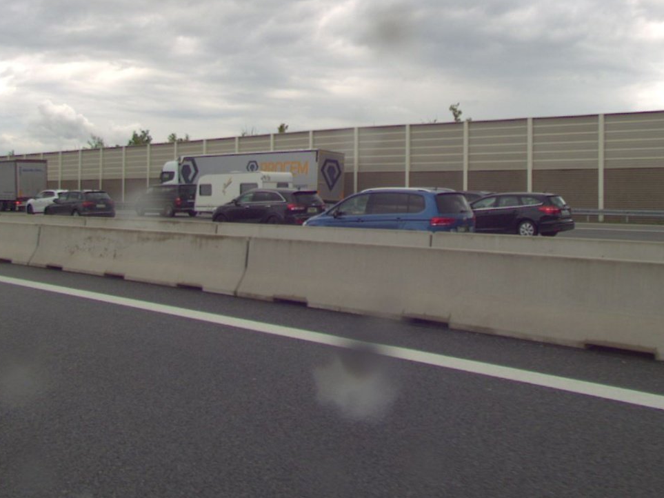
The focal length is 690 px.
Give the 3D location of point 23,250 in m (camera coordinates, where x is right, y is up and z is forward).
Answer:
(-6.12, -0.02, 13.61)

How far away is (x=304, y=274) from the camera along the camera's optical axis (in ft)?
28.4

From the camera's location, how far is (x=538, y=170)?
40.6 metres

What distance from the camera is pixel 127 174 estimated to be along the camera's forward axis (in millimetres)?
64622

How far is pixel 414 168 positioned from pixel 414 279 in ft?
124

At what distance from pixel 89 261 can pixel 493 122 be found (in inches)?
1335

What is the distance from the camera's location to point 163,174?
51843mm

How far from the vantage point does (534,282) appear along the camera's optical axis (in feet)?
22.0

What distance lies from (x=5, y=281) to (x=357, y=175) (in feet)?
120

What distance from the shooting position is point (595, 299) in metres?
6.35

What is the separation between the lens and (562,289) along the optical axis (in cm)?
657

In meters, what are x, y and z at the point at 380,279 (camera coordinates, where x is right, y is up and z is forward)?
(0.56, -0.32, 7.88)

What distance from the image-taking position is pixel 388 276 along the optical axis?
25.8 ft

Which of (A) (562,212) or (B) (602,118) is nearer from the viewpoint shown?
(A) (562,212)

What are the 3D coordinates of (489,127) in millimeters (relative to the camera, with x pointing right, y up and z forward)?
(9721, 7301, 42033)

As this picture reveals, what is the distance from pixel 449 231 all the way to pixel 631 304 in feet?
26.4

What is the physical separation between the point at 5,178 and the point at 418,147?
32.7 m

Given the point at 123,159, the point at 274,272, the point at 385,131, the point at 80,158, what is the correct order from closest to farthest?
the point at 274,272
the point at 385,131
the point at 123,159
the point at 80,158

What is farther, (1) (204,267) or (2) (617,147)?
(2) (617,147)

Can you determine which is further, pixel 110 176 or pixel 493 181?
pixel 110 176

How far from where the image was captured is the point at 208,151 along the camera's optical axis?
56.8m

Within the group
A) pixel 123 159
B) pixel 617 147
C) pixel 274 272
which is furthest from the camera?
pixel 123 159

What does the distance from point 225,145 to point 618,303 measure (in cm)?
5136
